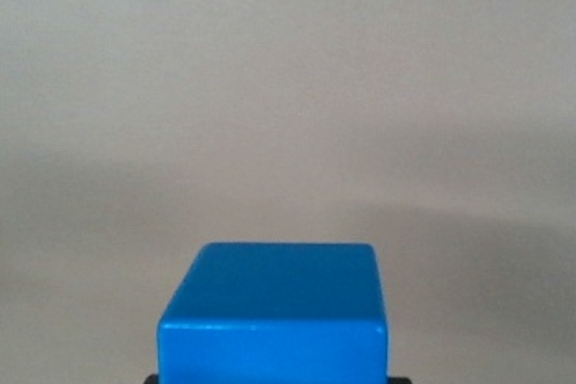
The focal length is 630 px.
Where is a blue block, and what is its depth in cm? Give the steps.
Pixel: (272, 327)
Opposite edges: (160, 378), (384, 378)
Size in the image = 384 - 160 = 224 px
Actual size: about 4.6 cm
Distance = focal length * actual size / size in the image = 630 * 4.6 / 224 = 12.9 cm
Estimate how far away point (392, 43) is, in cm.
32.7
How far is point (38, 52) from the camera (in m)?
0.338
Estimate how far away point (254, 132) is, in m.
0.342
